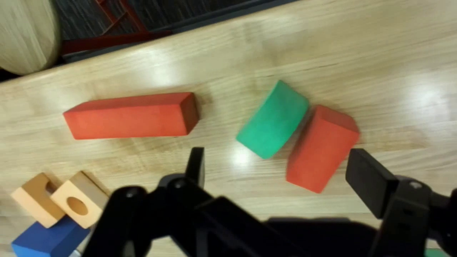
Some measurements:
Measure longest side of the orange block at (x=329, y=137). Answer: About 8.1cm.
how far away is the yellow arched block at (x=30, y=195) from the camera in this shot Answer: About 39.2cm.
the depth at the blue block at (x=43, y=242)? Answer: About 40.6cm.
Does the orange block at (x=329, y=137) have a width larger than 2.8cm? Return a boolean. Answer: True
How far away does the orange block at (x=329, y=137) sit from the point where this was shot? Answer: About 23.1cm.
